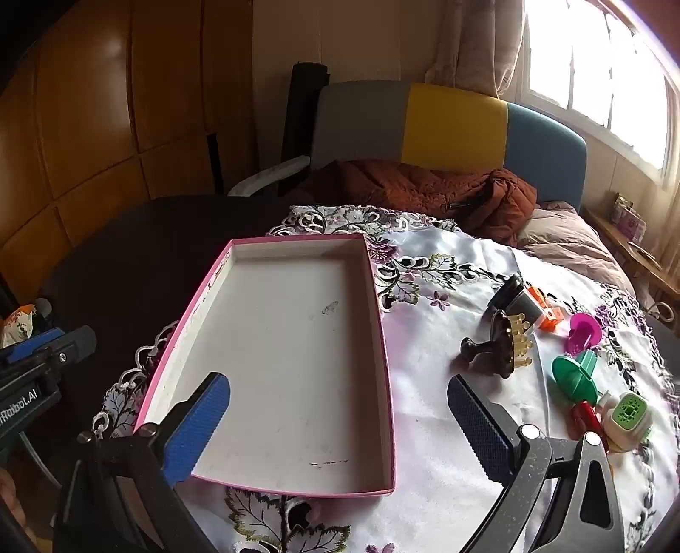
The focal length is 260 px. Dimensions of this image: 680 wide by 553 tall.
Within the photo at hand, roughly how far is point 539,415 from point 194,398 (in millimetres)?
269

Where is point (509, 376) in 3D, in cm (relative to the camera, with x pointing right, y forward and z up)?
(15.4, 19.0, -7.1)

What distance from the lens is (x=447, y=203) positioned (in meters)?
0.600

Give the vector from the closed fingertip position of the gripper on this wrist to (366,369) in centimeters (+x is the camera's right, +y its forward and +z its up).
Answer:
(2.3, 8.6, -2.5)

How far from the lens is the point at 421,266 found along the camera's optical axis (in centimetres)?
34.1

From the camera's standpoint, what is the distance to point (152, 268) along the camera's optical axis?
1.152ft

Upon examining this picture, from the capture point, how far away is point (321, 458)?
6.22 inches

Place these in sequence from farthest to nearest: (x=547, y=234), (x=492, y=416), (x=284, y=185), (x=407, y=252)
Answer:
(x=284, y=185), (x=547, y=234), (x=407, y=252), (x=492, y=416)

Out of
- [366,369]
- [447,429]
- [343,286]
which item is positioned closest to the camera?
[447,429]

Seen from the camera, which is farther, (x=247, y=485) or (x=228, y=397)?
(x=247, y=485)

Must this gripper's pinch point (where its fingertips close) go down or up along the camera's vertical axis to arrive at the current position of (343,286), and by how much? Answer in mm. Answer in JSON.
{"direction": "up", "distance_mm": 49}

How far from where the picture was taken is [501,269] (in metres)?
0.346

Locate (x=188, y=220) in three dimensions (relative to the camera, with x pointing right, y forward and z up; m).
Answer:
(-0.328, 0.486, 0.167)

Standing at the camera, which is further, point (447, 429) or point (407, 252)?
point (407, 252)

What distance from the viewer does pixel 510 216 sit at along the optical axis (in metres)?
0.545

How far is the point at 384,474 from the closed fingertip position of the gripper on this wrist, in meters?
0.088

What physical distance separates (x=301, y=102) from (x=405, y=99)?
47.4cm

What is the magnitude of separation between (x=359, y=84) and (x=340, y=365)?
3.465 feet

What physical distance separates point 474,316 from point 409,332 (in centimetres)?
8.8

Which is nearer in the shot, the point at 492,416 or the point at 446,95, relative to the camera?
the point at 492,416

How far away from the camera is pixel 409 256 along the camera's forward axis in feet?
1.187

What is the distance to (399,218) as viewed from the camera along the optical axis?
1.410 ft

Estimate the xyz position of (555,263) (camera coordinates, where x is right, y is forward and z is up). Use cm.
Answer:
(50.2, 44.6, 8.0)

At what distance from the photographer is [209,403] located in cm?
8.8

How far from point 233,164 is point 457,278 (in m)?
1.292

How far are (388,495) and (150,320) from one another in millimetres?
315

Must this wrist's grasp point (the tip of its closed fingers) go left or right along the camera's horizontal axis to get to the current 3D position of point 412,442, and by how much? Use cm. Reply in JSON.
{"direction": "right", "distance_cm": 5.4}
